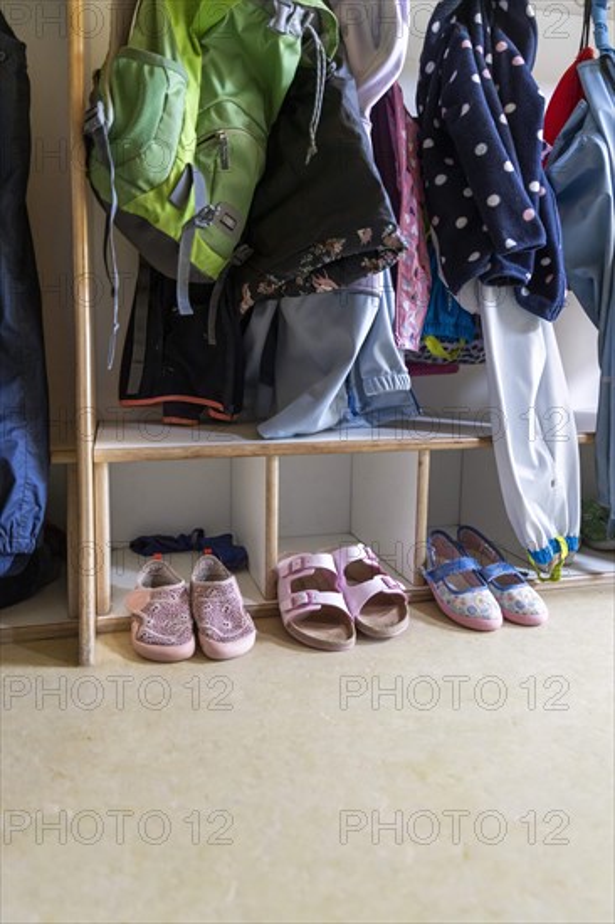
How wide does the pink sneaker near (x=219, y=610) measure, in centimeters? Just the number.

5.8

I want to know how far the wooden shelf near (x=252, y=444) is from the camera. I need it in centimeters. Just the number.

132.2

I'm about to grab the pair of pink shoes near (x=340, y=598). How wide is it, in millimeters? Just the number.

157

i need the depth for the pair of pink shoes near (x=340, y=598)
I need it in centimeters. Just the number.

134.8

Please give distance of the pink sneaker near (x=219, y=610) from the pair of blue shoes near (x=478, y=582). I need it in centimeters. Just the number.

33.0

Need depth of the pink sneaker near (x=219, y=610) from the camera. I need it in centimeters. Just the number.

132.2

